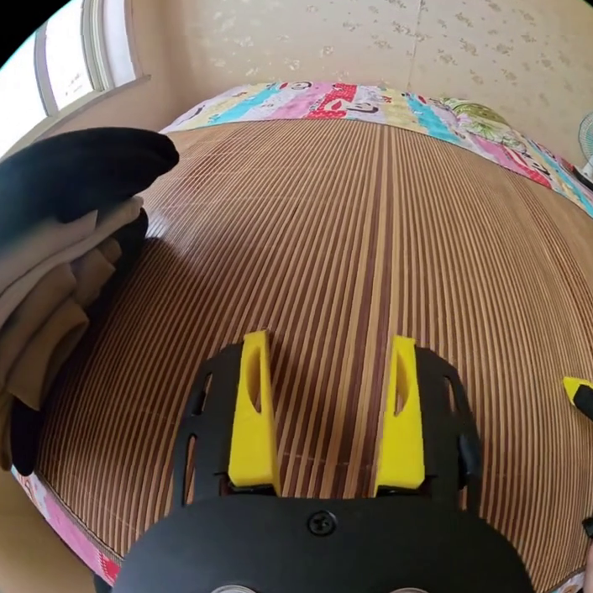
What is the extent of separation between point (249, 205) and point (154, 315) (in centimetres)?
14.8

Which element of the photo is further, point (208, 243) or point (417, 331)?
point (208, 243)

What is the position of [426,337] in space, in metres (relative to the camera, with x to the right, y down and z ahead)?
(0.088, 0.026, 0.144)

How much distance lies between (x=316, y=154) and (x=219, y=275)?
0.833ft

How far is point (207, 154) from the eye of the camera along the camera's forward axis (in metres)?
0.37

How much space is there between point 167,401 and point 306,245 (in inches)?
6.34

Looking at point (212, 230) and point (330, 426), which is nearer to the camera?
point (330, 426)

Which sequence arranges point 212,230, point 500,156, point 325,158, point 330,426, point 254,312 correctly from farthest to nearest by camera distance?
point 500,156, point 325,158, point 212,230, point 254,312, point 330,426

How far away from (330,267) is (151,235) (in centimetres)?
20.3

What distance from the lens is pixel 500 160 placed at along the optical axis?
431mm

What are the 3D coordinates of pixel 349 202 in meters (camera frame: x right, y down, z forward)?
(0.054, -0.102, 0.244)

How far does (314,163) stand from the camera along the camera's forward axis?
0.31 m

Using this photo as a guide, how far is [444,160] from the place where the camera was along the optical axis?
13.67 inches

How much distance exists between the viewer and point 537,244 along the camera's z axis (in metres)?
0.22

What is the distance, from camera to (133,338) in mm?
166

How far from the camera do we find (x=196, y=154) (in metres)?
0.37

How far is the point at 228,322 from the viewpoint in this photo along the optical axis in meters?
0.16

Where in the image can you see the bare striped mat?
(396, 246)
